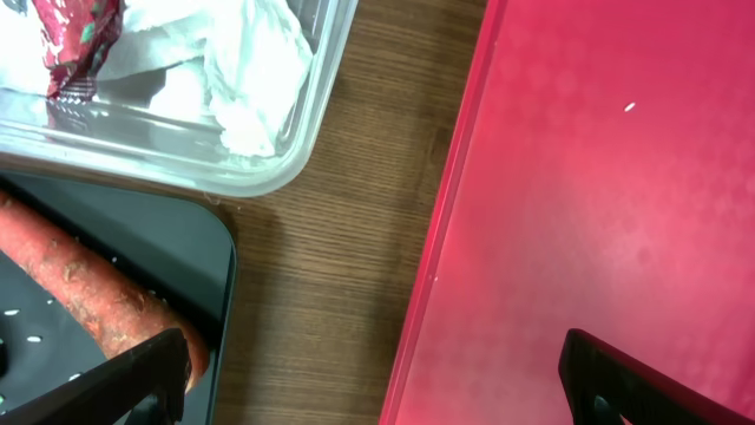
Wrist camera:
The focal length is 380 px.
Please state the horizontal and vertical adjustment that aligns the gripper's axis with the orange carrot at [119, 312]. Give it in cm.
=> To center the orange carrot at [119, 312] on the tool axis, the gripper moves 12.0 cm to the left and 4.7 cm down.
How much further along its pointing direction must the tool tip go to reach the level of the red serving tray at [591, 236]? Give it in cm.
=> Around 13.8 cm forward.
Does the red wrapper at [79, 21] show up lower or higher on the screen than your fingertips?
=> The red wrapper at [79, 21] is higher in the picture.
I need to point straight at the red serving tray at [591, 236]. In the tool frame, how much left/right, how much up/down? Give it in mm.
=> The in-plane displacement from the gripper axis to the red serving tray at [591, 236] amounts to 135 mm to the right and 46 mm down.
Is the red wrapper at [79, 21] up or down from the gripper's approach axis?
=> In the gripper frame, pointing straight at the red wrapper at [79, 21] requires the gripper to move up.
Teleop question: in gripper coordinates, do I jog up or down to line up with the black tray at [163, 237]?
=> For pointing at the black tray at [163, 237], the required vertical shift in the gripper's own frame is down.
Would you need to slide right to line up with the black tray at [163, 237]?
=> no
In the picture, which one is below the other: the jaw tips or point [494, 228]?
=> In the picture, the jaw tips are below point [494, 228].
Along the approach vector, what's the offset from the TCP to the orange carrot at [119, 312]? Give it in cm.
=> Around 6.7 cm forward.
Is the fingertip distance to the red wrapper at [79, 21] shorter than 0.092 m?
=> no
